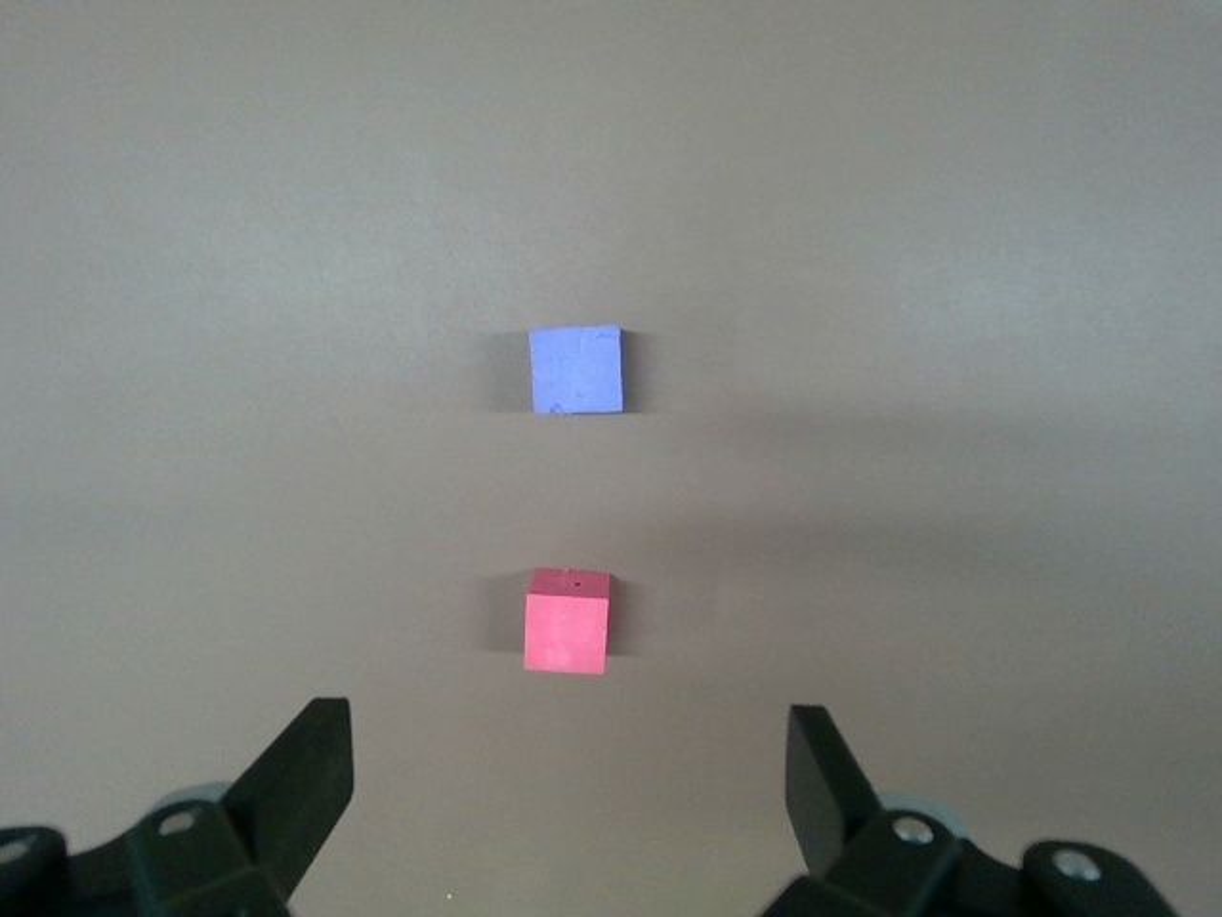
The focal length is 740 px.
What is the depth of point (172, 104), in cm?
53.1
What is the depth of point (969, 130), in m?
0.541
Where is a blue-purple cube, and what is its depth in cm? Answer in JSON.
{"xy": [575, 362], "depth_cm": 50.6}
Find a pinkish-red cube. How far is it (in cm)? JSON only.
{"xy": [566, 600], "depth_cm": 53.7}
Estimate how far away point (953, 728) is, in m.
0.620
